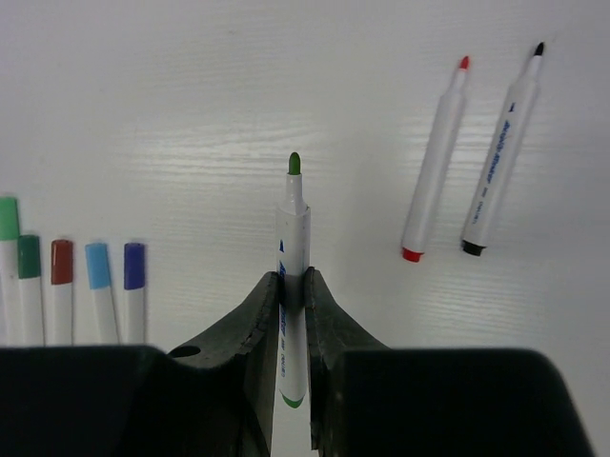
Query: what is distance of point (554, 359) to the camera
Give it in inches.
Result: roughly 8 inches
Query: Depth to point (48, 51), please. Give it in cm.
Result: roughly 24 centimeters
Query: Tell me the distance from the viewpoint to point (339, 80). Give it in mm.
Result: roughly 211 millimeters
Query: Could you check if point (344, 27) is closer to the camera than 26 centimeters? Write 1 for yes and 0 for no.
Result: 1
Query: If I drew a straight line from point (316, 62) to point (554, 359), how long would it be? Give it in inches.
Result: roughly 9 inches
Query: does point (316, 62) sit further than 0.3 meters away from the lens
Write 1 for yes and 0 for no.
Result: 0
